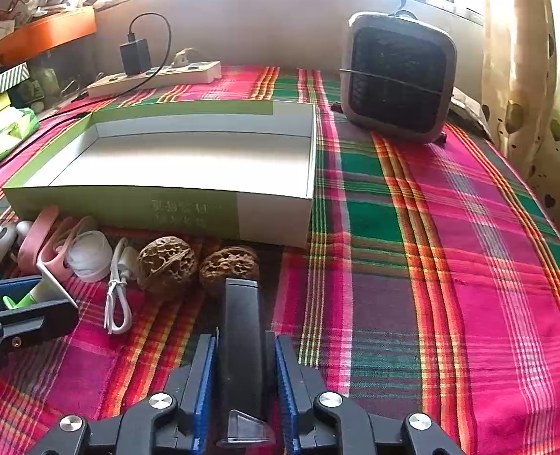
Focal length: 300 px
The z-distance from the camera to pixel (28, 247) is 0.136 metres.
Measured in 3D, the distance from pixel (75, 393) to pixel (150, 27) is 0.709 metres.
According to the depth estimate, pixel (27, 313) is 0.090 metres from the camera.
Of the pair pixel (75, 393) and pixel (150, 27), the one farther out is pixel (150, 27).
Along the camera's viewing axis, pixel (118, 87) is 0.444 metres out.
